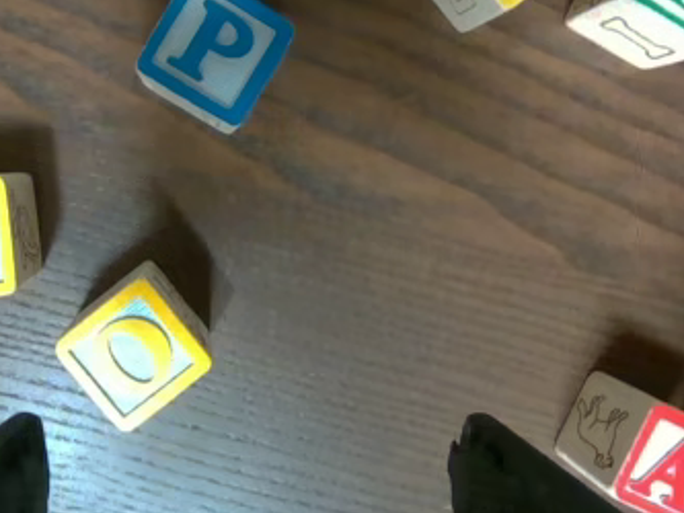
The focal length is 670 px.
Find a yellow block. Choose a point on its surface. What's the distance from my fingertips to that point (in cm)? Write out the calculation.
Where the fingertips would meet: at (238, 454), depth ≈ 9.5 cm
Yellow block: at (132, 353), depth ≈ 16.7 cm
Forward = object depth - fingertip depth = 16.7 - 9.5 = 7.2 cm
Right of the fingertips ≈ -2.7 cm
Down from the fingertips ≈ 0.0 cm
Total distance = √(forward² + right² + down²) = √(7.2² + (-2.7)² + 0.0²) = 7.7 cm
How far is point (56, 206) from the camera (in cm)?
19.3
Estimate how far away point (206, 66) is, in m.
0.16
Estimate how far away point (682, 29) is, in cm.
17.4
